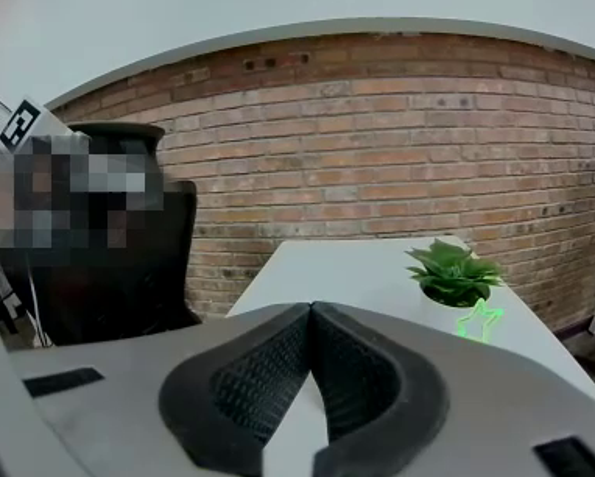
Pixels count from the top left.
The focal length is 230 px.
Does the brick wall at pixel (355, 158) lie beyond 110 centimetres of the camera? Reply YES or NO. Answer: NO
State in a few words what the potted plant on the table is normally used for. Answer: decorating a room
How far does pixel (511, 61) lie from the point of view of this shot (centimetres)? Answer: about 50.5 centimetres
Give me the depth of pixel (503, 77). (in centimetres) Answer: about 53.6 centimetres
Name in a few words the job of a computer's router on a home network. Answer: directing data between devices and the internet
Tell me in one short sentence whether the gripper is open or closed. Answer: The gripper's fingertips look closed together.
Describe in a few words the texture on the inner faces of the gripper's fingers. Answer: a fine, dark grid-like texture
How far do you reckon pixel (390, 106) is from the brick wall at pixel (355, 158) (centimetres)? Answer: about 21.0 centimetres
